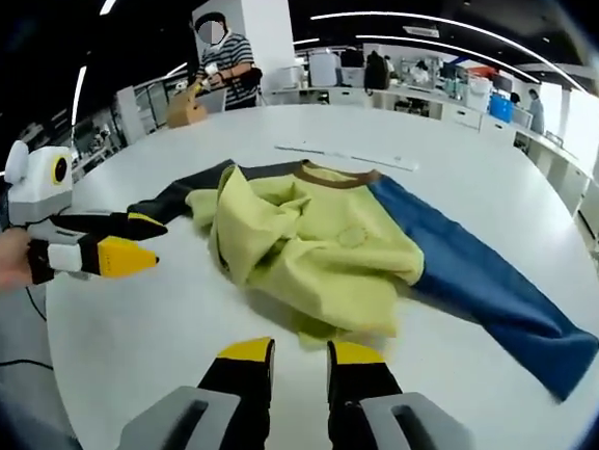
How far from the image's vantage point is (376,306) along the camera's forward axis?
0.137 metres

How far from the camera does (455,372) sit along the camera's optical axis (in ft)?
0.328

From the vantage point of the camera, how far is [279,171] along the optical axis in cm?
35.3

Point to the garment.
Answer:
(320,243)

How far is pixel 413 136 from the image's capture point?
474 mm

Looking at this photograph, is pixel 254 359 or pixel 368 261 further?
pixel 368 261

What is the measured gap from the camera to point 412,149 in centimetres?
40.6

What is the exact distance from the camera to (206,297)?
180mm

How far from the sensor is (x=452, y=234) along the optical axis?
0.203 meters

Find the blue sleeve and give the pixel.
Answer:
(496, 290)

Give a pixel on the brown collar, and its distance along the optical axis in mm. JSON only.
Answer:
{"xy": [334, 176], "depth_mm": 315}

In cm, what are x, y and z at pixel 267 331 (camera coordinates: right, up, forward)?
(-2.4, -8.0, 15.3)

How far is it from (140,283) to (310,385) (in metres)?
0.209

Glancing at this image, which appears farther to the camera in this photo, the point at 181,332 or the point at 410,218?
the point at 410,218

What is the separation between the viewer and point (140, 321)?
0.519 feet

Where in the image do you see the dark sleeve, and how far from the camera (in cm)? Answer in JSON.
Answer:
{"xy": [189, 190], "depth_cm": 31.2}

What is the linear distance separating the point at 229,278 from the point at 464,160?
0.493 m

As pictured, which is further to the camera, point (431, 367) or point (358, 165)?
point (358, 165)

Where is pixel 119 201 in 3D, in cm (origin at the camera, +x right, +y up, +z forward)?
(-44.2, 6.7, 41.0)

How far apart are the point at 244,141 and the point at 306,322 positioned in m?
0.502

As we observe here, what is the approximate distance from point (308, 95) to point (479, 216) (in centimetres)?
314.7
